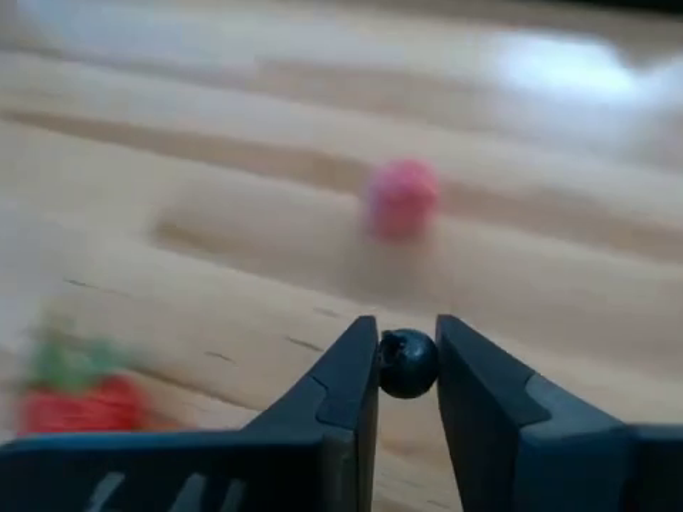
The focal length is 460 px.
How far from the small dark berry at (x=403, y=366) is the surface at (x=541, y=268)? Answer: Just about 94 mm.
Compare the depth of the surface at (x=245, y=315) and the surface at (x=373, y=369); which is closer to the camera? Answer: That would be the surface at (x=373, y=369).
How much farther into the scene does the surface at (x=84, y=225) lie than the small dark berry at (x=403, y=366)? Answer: By about 102 mm.
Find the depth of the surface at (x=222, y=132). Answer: Depth: 215 mm.
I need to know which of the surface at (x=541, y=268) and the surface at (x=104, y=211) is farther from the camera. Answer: That's the surface at (x=104, y=211).
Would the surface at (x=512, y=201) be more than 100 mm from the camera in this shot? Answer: Yes.
